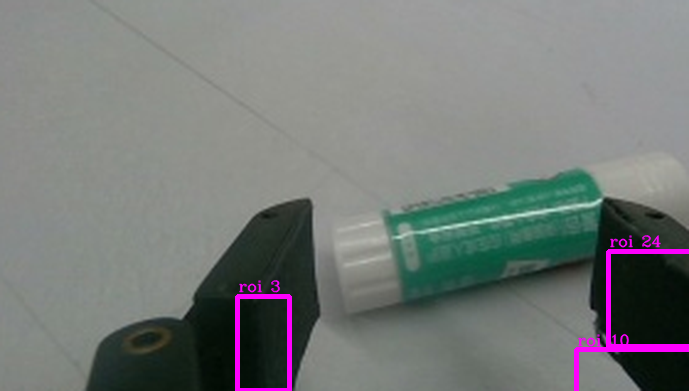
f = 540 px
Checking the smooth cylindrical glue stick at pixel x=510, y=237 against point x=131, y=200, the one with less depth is the smooth cylindrical glue stick at pixel x=510, y=237.
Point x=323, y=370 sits 14 cm from the camera.
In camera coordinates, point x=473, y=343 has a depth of 14 cm.
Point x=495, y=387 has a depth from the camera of 13 cm.
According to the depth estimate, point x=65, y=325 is 16 cm from the camera.
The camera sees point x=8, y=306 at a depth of 17 cm.
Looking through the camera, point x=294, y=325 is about 8 cm away.
